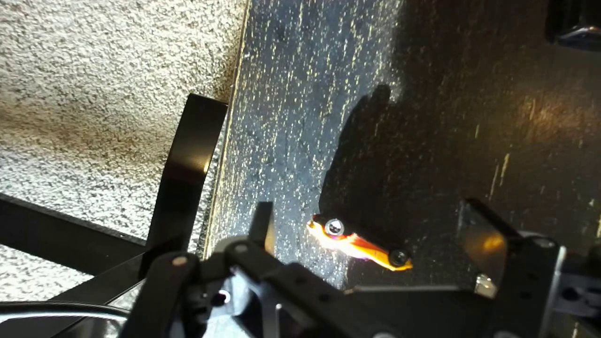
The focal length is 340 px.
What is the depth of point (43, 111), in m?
0.713
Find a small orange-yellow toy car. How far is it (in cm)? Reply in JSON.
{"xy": [336, 240], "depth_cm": 24.8}
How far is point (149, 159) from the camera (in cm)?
69.3
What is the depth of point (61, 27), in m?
0.698
